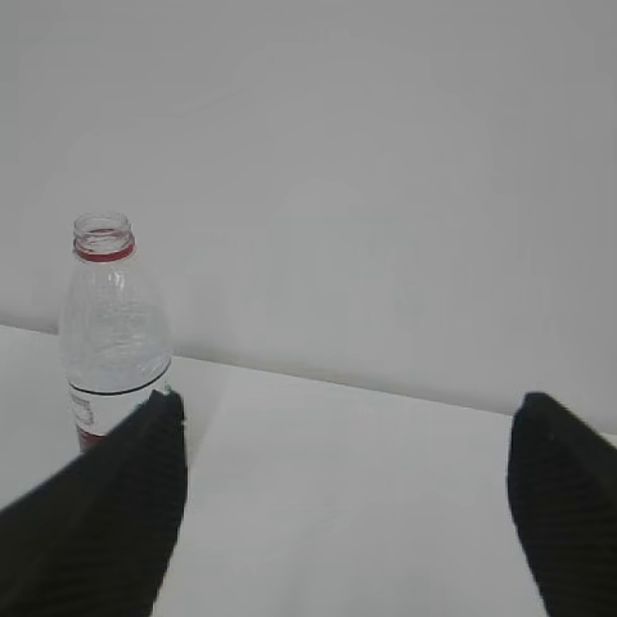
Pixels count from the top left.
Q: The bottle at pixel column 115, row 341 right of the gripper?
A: no
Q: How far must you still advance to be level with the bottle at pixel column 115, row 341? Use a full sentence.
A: Moving straight along its axis, the tool tip reaches the level of the bottle at pixel column 115, row 341 after 0.231 meters.
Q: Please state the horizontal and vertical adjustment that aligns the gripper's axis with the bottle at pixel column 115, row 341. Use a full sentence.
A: The in-plane displacement from the gripper axis to the bottle at pixel column 115, row 341 amounts to 0.132 meters to the left and 0.111 meters down.
